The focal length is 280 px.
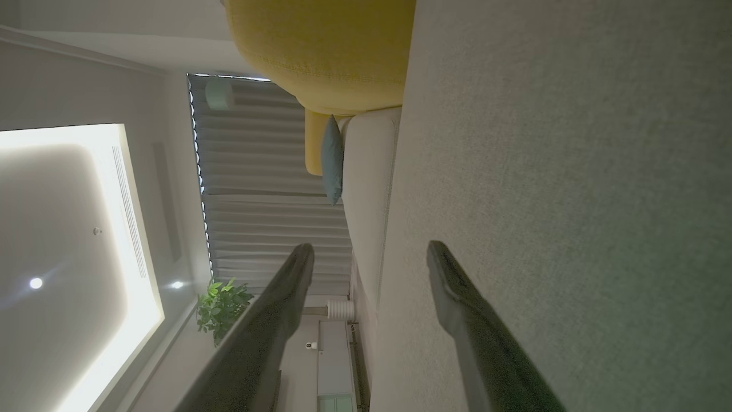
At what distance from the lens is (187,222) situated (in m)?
3.847

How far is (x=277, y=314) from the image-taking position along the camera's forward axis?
76 mm

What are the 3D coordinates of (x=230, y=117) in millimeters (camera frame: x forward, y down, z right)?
(3489, -1402, -1702)

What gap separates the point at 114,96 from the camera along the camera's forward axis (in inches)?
97.51

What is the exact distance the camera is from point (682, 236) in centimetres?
8.7

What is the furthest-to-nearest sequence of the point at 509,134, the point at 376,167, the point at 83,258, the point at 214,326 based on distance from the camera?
1. the point at 214,326
2. the point at 83,258
3. the point at 376,167
4. the point at 509,134

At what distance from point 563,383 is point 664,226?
0.084 m

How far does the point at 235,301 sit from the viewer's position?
11.436 ft

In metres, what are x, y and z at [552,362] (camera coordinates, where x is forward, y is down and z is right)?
(0.136, 0.066, 0.092)

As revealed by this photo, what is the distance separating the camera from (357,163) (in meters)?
1.043

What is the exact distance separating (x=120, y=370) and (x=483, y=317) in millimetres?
3820

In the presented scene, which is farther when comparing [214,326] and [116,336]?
[214,326]

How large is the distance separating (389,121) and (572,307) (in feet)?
2.029

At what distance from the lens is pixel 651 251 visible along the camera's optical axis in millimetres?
97

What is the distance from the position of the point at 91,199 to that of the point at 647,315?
137.36 inches

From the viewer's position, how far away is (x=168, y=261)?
3599 mm

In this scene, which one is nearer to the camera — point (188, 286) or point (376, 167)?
point (376, 167)

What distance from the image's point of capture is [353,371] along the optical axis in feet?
9.241

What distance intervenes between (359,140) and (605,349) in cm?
101.6

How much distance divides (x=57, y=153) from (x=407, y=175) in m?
3.064

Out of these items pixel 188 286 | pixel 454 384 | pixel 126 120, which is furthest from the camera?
pixel 188 286

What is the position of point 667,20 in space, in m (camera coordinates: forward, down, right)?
(0.087, -0.071, 0.102)

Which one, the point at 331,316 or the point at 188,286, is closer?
the point at 331,316
